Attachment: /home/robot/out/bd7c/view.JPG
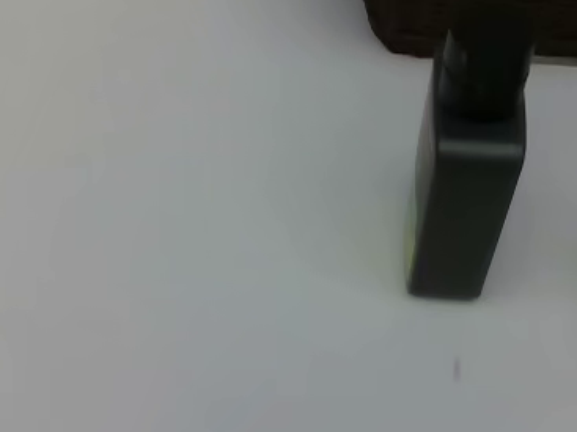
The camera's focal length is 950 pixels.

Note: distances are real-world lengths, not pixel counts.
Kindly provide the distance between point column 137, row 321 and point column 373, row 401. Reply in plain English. Straight-line distance, point column 137, row 321 to point column 373, row 401: 0.110 metres.
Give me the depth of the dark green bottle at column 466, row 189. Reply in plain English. Seen from the camera, the dark green bottle at column 466, row 189 lies at a depth of 0.361 metres.
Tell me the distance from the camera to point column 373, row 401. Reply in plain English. Point column 373, row 401 appears at a camera distance of 0.401 metres.
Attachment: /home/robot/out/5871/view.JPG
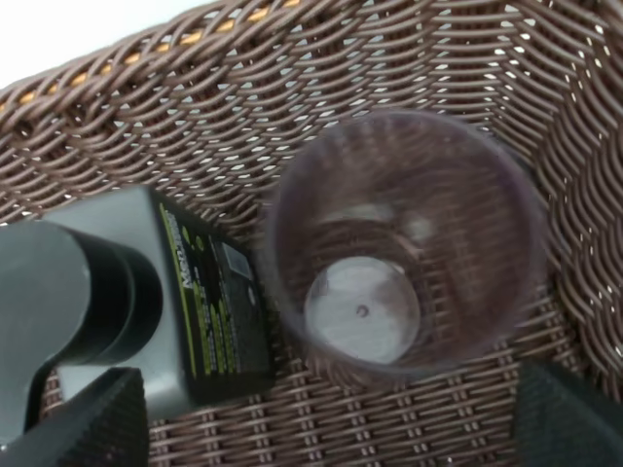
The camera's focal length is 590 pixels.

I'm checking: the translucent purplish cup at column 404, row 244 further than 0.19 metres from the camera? Yes
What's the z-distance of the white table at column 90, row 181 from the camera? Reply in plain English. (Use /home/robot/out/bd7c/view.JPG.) The picture puts the white table at column 90, row 181 at a depth of 0.467 metres.
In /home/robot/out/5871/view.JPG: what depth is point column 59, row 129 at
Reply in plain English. Point column 59, row 129 appears at a camera distance of 0.216 metres.
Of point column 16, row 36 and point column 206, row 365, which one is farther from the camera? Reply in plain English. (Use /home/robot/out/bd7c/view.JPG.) When point column 206, row 365 and point column 16, row 36 are compared by camera distance, the farther is point column 16, row 36.
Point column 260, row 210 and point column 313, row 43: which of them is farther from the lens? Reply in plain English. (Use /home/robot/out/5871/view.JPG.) Of point column 260, row 210 and point column 313, row 43, the one sitting further away is point column 260, row 210.
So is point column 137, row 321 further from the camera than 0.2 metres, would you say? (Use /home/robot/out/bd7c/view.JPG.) Yes
